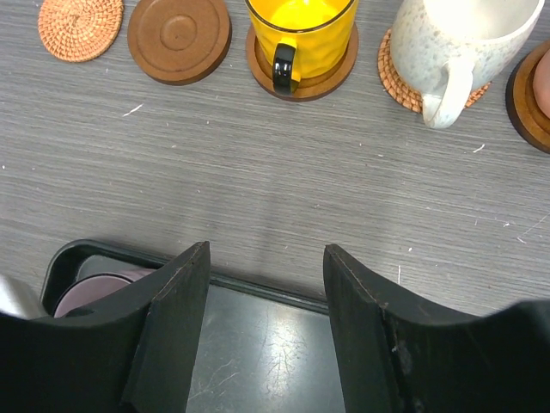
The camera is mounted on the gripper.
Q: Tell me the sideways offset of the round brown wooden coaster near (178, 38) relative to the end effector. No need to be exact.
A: left 9 centimetres
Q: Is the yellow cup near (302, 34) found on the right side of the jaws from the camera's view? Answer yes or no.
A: yes
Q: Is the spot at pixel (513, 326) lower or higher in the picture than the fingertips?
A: lower
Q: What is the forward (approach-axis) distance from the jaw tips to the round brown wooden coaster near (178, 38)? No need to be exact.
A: 28 centimetres
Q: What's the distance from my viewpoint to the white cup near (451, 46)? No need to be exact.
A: 23 centimetres
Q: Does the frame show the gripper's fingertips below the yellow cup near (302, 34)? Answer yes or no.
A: yes
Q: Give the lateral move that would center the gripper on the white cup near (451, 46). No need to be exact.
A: right 13 centimetres
